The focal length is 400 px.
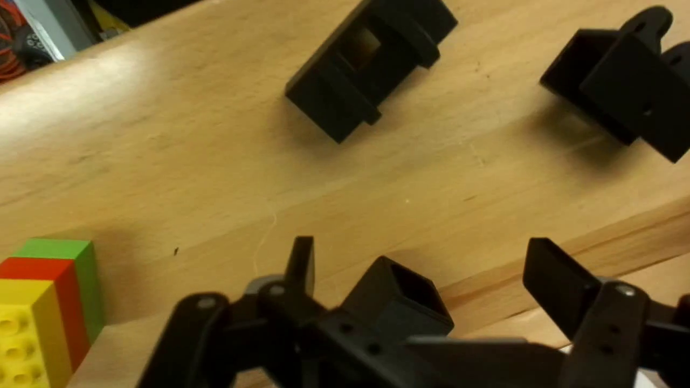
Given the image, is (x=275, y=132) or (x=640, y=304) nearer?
(x=640, y=304)

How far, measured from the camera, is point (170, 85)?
0.196 meters

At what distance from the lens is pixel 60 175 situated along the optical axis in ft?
0.684

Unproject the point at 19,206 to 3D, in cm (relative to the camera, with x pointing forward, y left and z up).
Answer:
(21.2, 17.5, -0.6)

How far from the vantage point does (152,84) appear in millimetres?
195

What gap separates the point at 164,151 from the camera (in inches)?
8.26

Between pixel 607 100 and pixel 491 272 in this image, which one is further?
pixel 491 272

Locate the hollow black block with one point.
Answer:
(396,302)

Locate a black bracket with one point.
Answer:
[636, 97]

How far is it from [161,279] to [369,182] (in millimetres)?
140

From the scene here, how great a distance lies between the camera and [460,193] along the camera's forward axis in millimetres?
239

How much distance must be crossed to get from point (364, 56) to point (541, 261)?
0.112 meters

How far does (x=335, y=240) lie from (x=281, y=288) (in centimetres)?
12.9

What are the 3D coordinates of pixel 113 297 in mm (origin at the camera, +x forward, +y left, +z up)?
(242, 142, -62)

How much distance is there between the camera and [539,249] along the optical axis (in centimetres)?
14.8

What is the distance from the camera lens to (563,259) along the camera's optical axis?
13.5 cm

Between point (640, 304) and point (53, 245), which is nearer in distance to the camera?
point (640, 304)

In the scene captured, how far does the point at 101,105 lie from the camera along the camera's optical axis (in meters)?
0.197

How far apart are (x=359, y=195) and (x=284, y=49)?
9.0 cm
